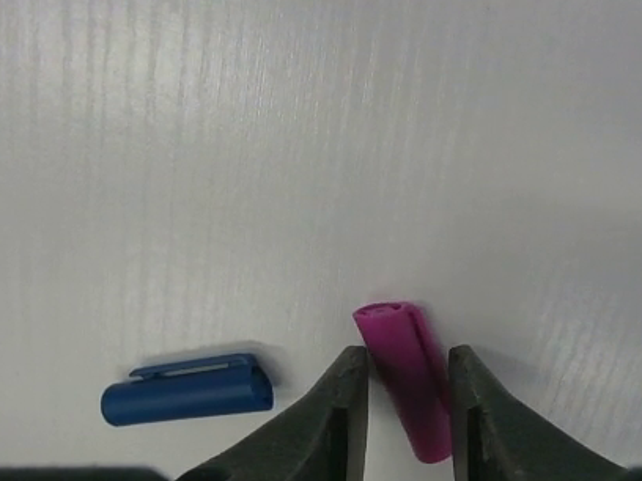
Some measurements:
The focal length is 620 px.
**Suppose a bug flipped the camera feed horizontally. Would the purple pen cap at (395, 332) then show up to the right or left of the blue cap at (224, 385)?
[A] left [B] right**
A

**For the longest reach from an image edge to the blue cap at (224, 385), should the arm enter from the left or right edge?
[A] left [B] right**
B

